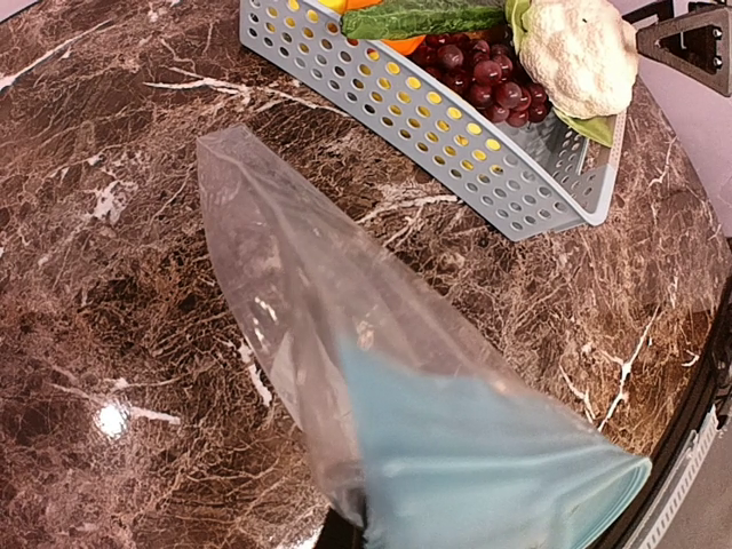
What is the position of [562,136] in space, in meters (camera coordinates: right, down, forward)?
(0.197, -0.133, 0.324)

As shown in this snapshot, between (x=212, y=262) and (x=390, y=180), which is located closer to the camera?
(x=212, y=262)

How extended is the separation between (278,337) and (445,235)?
0.159 meters

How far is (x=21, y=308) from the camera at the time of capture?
0.182 metres

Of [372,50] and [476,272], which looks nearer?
[372,50]

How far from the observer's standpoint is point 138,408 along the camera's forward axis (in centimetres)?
19.5

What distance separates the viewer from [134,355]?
0.658 feet

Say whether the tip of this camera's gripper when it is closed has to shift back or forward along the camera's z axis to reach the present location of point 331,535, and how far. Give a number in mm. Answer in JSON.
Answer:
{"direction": "back", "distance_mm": 30}

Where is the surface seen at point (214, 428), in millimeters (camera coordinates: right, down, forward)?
(-82, 88, 206)

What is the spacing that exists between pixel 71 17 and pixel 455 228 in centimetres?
37.0

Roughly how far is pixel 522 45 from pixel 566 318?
226 mm

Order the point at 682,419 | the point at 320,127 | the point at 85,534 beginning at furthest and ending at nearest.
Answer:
1. the point at 682,419
2. the point at 320,127
3. the point at 85,534

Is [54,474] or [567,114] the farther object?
[567,114]

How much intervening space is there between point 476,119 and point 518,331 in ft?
0.529

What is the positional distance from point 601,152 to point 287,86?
240 mm

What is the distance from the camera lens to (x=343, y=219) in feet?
0.810

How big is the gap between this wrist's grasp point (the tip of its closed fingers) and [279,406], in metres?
0.138

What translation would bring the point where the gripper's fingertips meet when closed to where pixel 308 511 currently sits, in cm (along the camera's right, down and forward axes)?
(-3.2, 9.0, 11.8)

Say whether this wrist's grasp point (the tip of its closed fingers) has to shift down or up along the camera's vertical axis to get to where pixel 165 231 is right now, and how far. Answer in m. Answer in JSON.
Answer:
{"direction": "up", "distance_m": 0.081}

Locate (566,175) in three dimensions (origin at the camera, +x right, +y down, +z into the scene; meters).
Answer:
(0.169, -0.080, 0.276)

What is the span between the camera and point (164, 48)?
0.790 ft

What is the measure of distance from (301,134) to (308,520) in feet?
0.833

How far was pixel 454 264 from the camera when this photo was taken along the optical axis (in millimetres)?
272

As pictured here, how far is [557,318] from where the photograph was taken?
0.293 m

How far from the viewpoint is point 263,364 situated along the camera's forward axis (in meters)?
0.178

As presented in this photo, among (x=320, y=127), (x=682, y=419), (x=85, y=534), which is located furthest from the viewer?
(x=682, y=419)

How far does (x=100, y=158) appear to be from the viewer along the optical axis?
214mm
